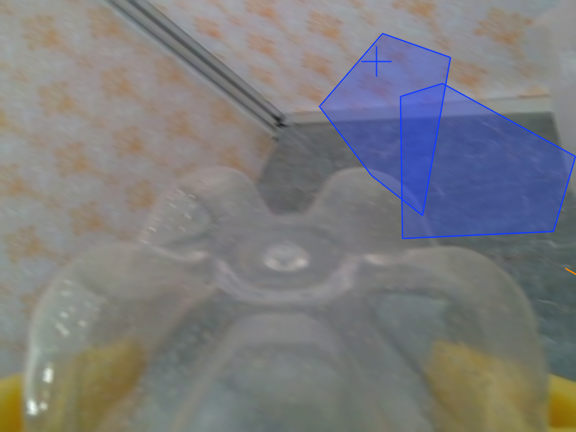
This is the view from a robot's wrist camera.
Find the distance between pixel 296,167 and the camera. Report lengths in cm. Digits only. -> 75.7
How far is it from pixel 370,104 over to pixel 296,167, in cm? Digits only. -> 16.0
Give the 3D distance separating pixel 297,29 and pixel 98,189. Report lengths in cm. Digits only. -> 39.9
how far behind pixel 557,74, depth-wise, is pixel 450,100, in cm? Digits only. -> 41.9
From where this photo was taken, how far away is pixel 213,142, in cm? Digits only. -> 83.7
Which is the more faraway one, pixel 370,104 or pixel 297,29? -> pixel 370,104
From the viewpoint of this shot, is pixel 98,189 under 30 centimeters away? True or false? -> False
